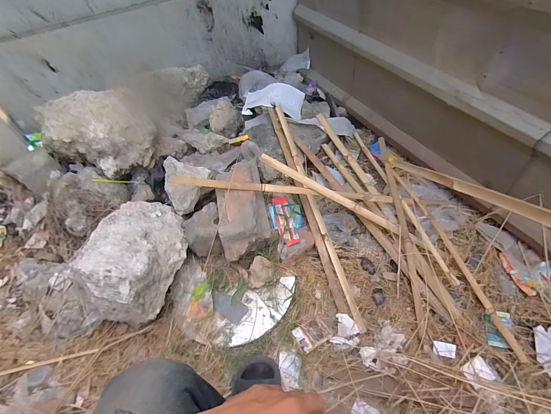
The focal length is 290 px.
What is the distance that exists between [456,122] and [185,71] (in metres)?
1.095

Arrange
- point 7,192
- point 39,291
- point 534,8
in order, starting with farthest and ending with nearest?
point 7,192
point 39,291
point 534,8

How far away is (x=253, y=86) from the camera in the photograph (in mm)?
1389

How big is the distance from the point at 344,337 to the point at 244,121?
3.148ft

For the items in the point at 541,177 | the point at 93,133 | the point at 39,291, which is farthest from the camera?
the point at 93,133

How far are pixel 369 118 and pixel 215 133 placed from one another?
25.11 inches

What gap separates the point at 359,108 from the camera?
127.1 cm

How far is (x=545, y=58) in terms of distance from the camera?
64.6 cm

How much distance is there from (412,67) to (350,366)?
36.78 inches

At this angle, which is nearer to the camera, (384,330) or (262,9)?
(384,330)

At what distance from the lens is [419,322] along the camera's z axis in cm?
76.5

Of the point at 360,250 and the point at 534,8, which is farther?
the point at 360,250

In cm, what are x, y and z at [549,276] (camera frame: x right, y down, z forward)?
(77.0, 19.6, 78.5)

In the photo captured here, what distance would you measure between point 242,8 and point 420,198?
1098 millimetres

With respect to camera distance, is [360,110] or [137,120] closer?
[137,120]

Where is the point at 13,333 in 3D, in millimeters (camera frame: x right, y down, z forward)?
(-724, 351, 825)

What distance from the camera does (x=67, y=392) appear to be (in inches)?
27.97

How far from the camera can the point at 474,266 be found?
84.7 centimetres

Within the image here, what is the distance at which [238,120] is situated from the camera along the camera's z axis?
4.109 feet

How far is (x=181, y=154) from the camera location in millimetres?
1190

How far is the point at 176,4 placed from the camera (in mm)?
1208

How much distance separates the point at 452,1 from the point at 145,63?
1.117m

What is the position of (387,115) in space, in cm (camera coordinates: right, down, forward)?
(44.9, -36.0, 116.6)
